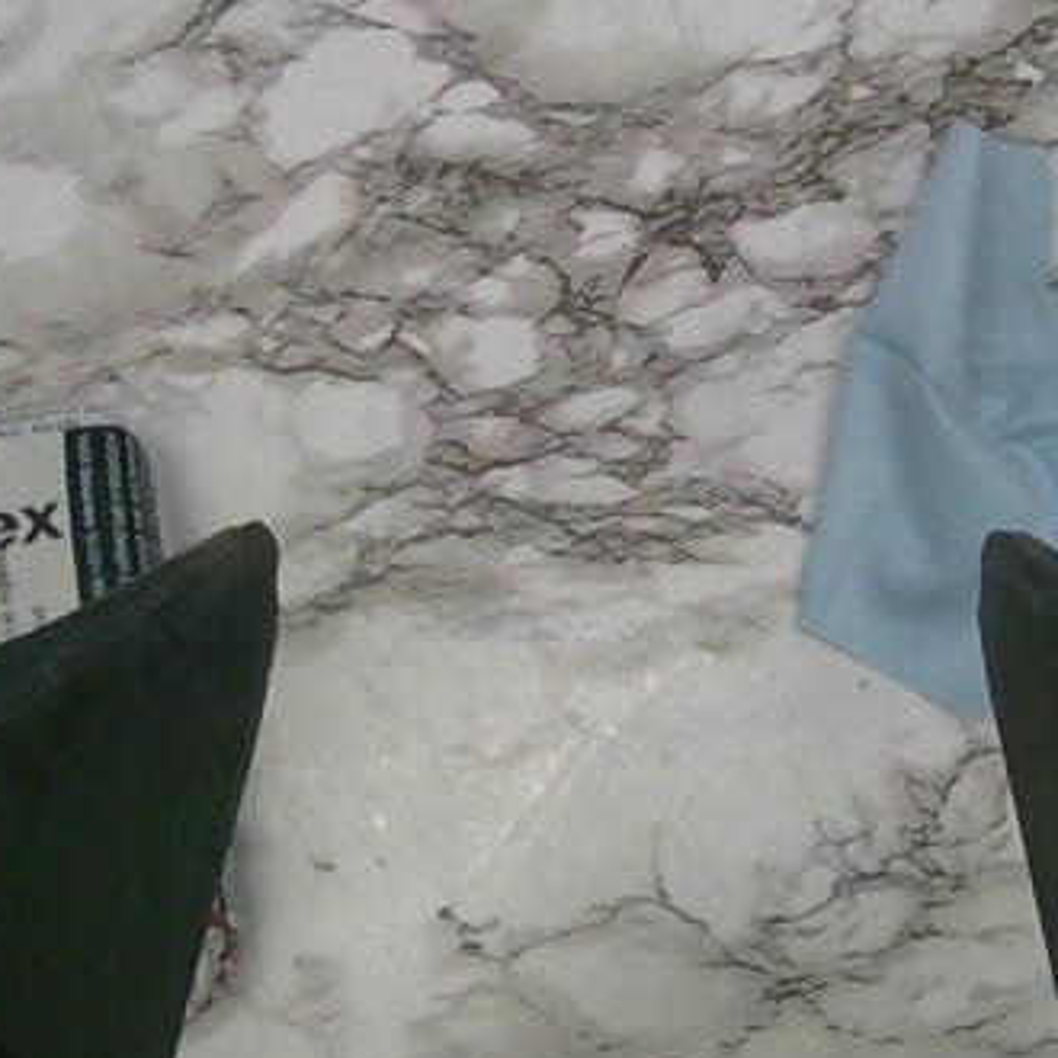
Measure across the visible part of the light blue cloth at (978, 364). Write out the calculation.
Physical span: about 15.4 cm
Opposite edges: (911, 686), (1024, 150)
Span in pixels = sqrt((1024 - 911)^2 + (686 - 150)^2) = 548 px
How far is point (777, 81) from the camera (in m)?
0.369
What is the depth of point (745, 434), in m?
0.338
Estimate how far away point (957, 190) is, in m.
0.327
